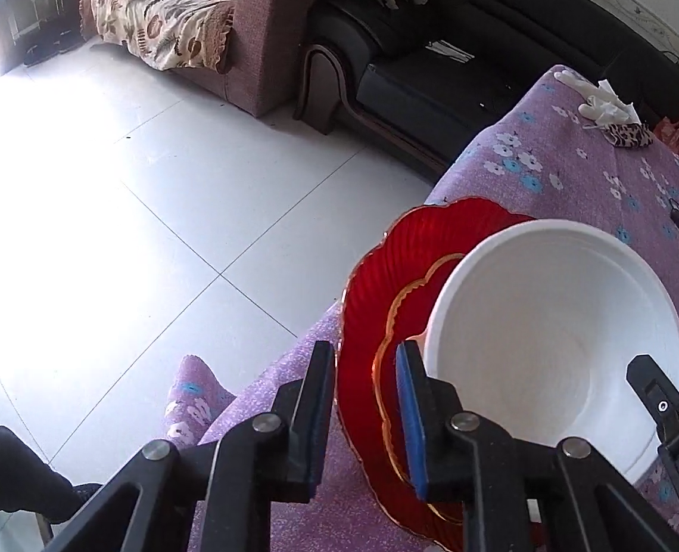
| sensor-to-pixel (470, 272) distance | 15.7 cm |
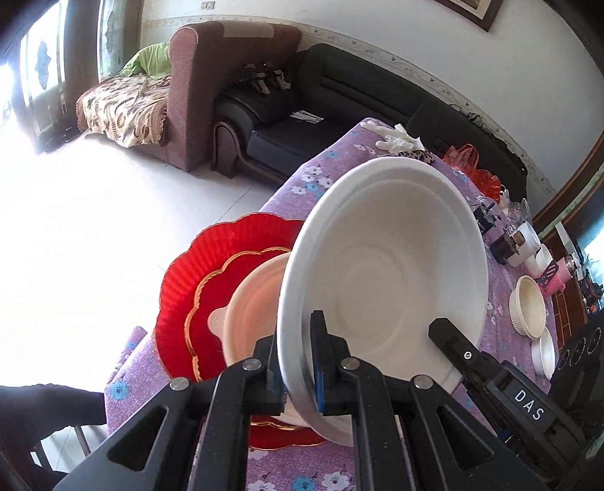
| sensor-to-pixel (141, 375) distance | 14.9 cm |
